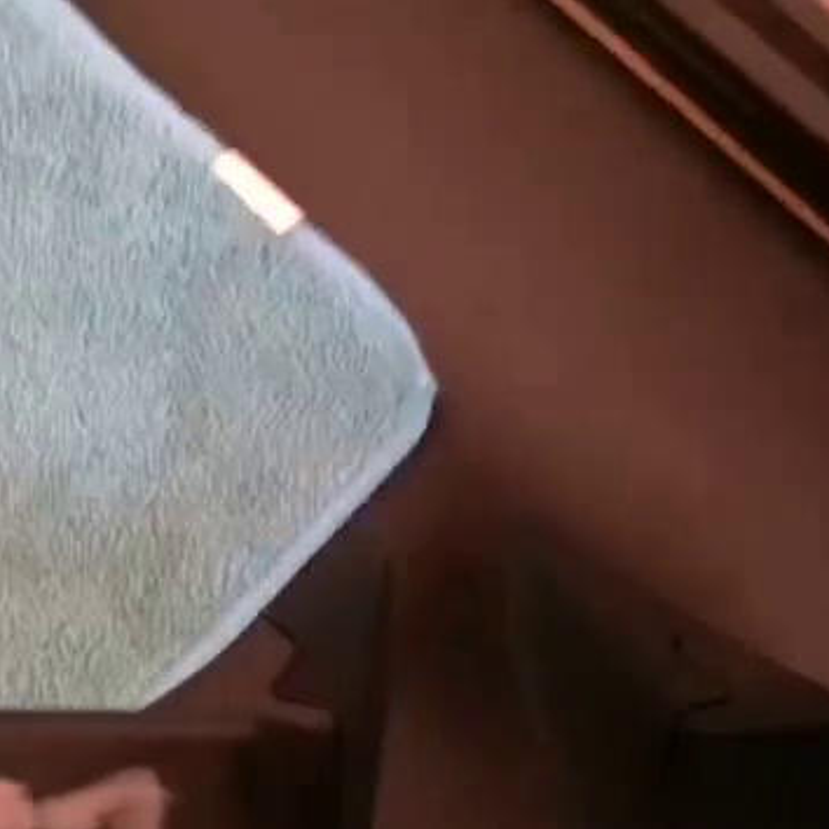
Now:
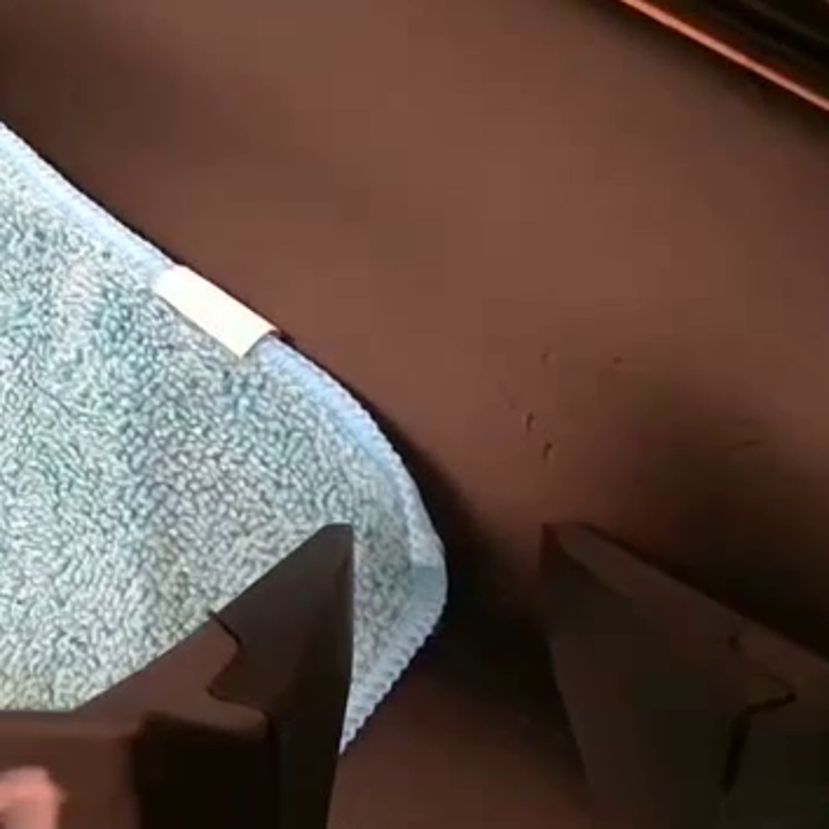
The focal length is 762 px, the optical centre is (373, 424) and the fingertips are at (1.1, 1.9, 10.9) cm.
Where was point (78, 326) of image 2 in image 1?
[128, 188]
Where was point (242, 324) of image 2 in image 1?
[282, 208]
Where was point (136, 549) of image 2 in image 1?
[166, 376]
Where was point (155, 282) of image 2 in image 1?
[212, 160]
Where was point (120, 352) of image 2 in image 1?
[168, 215]
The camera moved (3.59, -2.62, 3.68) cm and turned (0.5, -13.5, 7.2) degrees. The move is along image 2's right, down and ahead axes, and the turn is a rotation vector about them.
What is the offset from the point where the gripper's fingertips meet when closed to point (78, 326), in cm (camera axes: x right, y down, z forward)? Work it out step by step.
Same point in image 1: (128, 188)
Lens distortion: small
Without the rotation = (128, 188) rotated by (-0.5, 13.5, -7.2) degrees = (290, 227)
Disparity in x = 290 - 78 = 212 px
Pixels from centre = 290 - 373 = -83 px
Depth = (focal length * move right - pixels from centre * move ahead) / disparity = (762 * 3.59 - (-83) * 3.68) / 212 = (2735.58 - (-305.44)) / 212 = 3041.02 / 212 = 14.3 cm
Right of the camera = (x - centre x) * depth / focal length = (78 - 373) * 14.3 / 762 = -5.5 cm
Down from the camera = (y - centre y) * depth / focal length = (326 - 424) * 14.3 / 762 = -1.8 cm
From the fingertips = (right, down, depth) - fingertips = (-5.5, -1.8, 14.3) - (1.1, 1.9, 10.9) = (-6.6, -3.7, 3.4) cm
Between the fingers? no
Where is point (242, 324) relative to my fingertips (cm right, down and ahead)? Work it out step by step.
Same point in image 1: (282, 208)
Lens distortion: small
Without the rotation = (282, 208) rotated by (-0.5, 13.5, -7.2) degrees = (436, 218)
Disparity in x = 436 - 242 = 194 px
Pixels from centre = 436 - 373 = 63 px
Depth = (focal length * move right - pixels from centre * move ahead) / disparity = (762 * 3.59 - 63 * 3.68) / 194 = (2735.58 - 231.84) / 194 = 2503.74 / 194 = 12.9 cm
Right of the camera = (x - centre x) * depth / focal length = (242 - 373) * 12.9 / 762 = -2.2 cm
Down from the camera = (y - centre y) * depth / focal length = (324 - 424) * 12.9 / 762 = -1.7 cm
From the fingertips = (right, down, depth) - fingertips = (-2.2, -1.7, 12.9) - (1.1, 1.9, 10.9) = (-3.3, -3.6, 2.0) cm
Between the fingers? no
